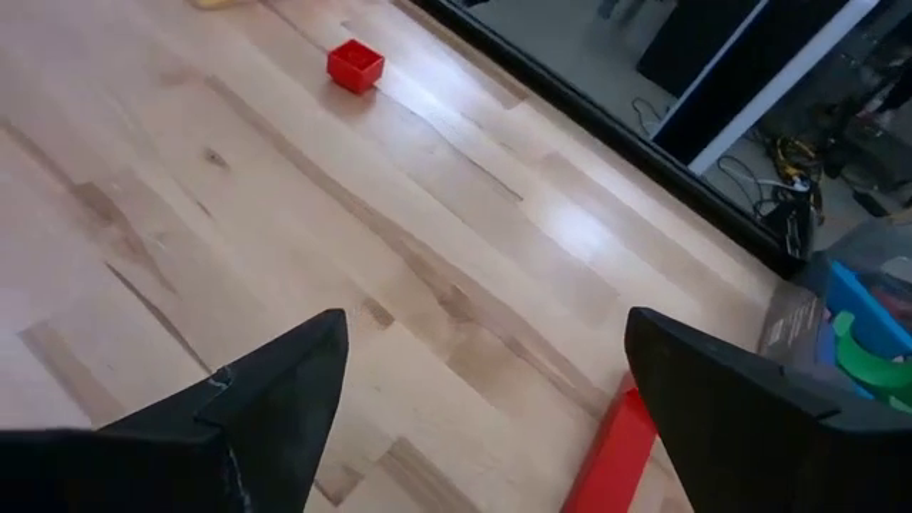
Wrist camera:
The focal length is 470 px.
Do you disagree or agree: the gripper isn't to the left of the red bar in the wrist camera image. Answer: disagree
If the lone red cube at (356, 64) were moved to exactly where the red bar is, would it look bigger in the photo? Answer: yes
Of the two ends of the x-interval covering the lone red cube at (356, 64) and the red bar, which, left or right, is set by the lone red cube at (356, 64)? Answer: left
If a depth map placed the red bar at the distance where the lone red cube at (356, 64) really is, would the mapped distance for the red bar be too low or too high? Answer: too high
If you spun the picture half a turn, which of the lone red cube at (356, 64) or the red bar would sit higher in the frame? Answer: the red bar
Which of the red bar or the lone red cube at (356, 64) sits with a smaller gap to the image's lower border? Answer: the red bar
